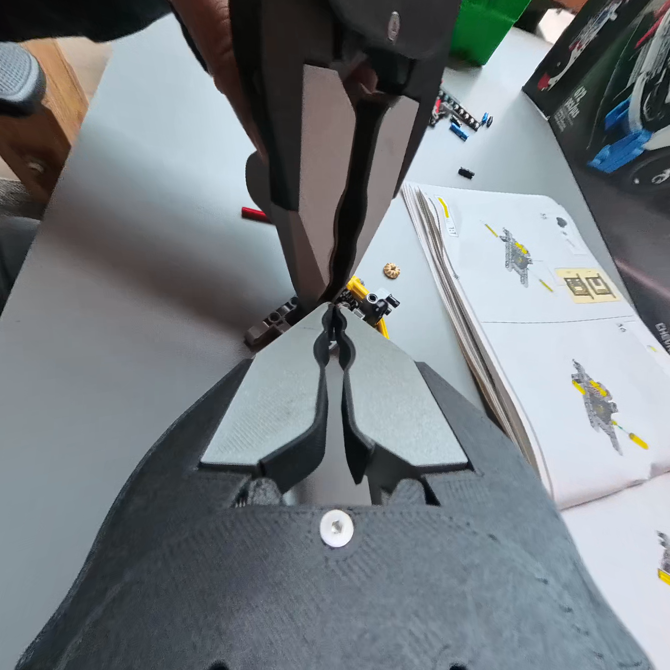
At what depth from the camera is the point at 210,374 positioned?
5.93 inches

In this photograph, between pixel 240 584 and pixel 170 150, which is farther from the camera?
pixel 170 150

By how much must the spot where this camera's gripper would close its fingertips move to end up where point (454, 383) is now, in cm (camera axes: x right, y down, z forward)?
(8.1, 4.7, 3.6)

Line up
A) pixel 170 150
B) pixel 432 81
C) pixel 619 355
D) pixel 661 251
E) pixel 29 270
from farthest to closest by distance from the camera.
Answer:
pixel 661 251 > pixel 619 355 > pixel 170 150 > pixel 29 270 > pixel 432 81

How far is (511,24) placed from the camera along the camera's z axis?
0.364m

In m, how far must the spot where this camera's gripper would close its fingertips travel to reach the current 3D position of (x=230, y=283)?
0.070

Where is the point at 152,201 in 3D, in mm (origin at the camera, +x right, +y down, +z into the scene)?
(-118, -87, 182)

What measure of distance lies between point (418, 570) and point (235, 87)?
0.141 metres

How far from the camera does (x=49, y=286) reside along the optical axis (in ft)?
0.480

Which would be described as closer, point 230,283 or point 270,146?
point 270,146

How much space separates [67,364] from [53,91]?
0.953 metres

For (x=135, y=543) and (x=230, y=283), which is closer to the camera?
(x=135, y=543)

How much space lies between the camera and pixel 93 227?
16.5 cm

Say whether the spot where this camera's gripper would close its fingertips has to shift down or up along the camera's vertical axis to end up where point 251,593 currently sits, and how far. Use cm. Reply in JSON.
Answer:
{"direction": "down", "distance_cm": 5.3}

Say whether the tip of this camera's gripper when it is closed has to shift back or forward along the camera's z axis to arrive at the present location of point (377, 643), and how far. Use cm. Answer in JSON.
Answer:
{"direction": "back", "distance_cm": 11.5}

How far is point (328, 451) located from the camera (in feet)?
0.495

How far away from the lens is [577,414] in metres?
0.189

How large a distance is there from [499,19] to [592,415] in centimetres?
49.0

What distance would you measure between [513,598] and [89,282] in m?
0.206

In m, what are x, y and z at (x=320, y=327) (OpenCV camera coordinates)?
(-0.006, -0.003, 0.113)

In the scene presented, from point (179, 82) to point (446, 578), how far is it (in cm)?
34.3

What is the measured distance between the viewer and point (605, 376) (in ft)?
0.712

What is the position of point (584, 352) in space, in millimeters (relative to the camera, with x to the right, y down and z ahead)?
(199, 14, 224)

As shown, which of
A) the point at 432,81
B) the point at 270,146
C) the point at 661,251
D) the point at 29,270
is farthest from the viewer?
the point at 661,251

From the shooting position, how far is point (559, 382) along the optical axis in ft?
0.655

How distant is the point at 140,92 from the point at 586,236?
43.9cm

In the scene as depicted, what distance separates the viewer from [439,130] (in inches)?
12.31
